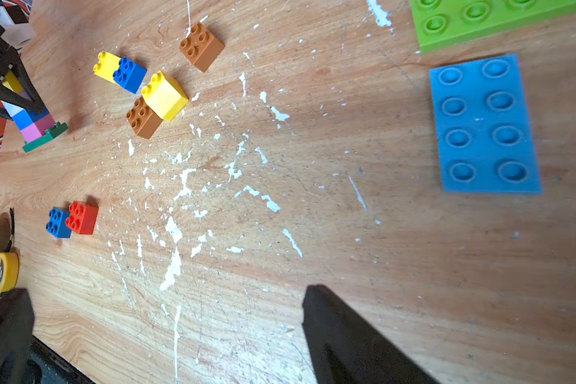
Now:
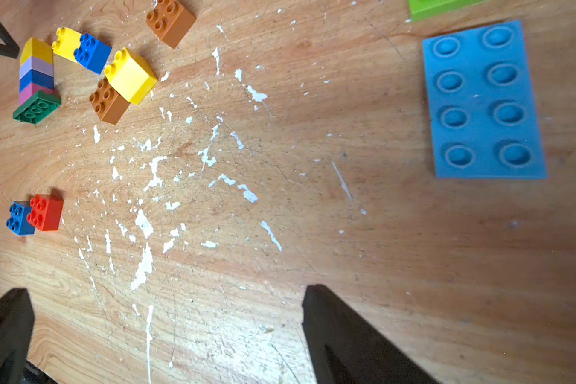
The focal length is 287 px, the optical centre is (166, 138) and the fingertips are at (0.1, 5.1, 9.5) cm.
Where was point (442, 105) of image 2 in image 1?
[447, 127]
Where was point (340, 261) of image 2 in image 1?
[356, 266]
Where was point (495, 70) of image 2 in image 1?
[493, 97]
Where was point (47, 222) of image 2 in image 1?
[83, 227]
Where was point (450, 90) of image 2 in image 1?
[454, 114]
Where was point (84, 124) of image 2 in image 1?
[120, 138]
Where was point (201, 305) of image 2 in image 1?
[226, 305]
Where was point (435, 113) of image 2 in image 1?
[441, 134]
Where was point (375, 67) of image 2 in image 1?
[388, 92]
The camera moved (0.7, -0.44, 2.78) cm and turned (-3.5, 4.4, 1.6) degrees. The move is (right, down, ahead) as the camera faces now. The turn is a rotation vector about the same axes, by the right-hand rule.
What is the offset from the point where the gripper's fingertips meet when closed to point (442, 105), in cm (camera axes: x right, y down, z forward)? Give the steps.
Same point in image 1: (447, 127)
Lens distortion: small
With the camera's turn undone = (447, 127) rotated by (3.5, -4.4, -1.6) degrees = (407, 104)
Disparity in x = 407 − 442 = -35 px
Pixels from centre = 407 − 166 = 241 px
Depth = (focal length × move right − pixels from centre × move ahead) ÷ disparity = (287 × 0.7 − 241 × 2.78) ÷ (-35) = (200.9 − 669.98) ÷ (-35) = -469.08 ÷ (-35) = 13.4 cm
Right of the camera = (x − centre x) × depth ÷ focal length = (442 − 166) × 13.4 ÷ 287 = 12.9 cm
Down from the camera = (y − centre y) × depth ÷ focal length = (105 − 138) × 13.4 ÷ 287 = -1.5 cm
Offset = (right, down, depth) − fingertips = (12.9, -1.5, 13.4) − (0.1, 5.1, 9.5) = (12.8, -6.6, 3.9) cm
Between the fingers? no
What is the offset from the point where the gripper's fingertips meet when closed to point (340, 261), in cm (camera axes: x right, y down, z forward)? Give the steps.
Same point in image 1: (356, 266)
Lens distortion: small
With the camera's turn undone = (356, 266) rotated by (3.5, -4.4, -1.6) degrees = (325, 236)
Disparity in y = 236 − 261 = -25 px
Pixels from centre = 236 − 138 = 98 px
Depth = (focal length × move down − pixels from centre × move ahead) ÷ disparity = (287 × (-0.44) − 98 × 2.78) ÷ (-25) = (-126.28 − 272.44) ÷ (-25) = -398.72 ÷ (-25) = 15.9 cm
Right of the camera ≈ 9.7 cm
Down from the camera ≈ 6.4 cm
Offset = (right, down, depth) − fingertips = (9.7, 6.4, 15.9) − (0.1, 5.1, 9.5) = (9.6, 1.3, 6.4) cm
Between the fingers? no
